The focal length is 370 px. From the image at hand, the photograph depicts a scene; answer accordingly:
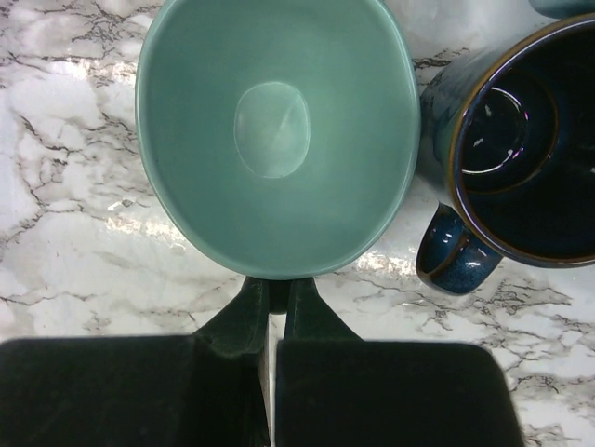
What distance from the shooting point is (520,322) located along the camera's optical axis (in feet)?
0.629

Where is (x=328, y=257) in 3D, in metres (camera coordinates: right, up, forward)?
(0.010, -0.011, 0.122)

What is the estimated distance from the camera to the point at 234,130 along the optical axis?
15.9cm

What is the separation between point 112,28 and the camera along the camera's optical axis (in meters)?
0.162

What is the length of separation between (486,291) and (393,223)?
6.2 centimetres

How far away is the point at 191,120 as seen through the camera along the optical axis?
0.131 meters

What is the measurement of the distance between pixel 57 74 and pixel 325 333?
17.5cm

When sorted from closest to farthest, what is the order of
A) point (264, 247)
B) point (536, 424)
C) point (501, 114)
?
point (264, 247) → point (501, 114) → point (536, 424)

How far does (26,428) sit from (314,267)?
0.095m

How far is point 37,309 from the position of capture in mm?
198

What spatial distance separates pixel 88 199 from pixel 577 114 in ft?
0.697

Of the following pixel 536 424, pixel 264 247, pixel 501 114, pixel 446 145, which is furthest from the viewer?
pixel 536 424

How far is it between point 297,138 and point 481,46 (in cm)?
9.1

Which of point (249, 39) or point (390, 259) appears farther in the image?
point (390, 259)

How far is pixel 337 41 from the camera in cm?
12.7

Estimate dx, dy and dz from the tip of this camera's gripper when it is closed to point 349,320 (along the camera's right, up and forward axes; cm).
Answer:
(3.2, -3.1, 4.5)

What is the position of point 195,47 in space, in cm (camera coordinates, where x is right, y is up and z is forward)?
(-3.4, 5.8, 11.9)

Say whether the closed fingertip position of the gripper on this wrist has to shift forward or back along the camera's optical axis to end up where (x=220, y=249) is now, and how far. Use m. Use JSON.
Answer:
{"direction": "back", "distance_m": 0.029}

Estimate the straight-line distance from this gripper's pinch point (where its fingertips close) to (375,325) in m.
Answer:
0.073

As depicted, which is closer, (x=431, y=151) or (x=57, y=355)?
(x=57, y=355)

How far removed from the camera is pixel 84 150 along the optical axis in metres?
0.176

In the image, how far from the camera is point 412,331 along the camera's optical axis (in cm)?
19.5

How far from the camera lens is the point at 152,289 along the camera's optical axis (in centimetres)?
19.3

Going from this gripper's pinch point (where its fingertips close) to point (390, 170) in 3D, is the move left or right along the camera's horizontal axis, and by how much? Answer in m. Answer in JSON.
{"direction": "right", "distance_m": 0.036}

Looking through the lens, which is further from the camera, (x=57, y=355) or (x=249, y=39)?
(x=249, y=39)

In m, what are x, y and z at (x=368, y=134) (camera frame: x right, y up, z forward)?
(0.025, 0.033, 0.134)

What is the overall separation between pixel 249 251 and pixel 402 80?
76mm
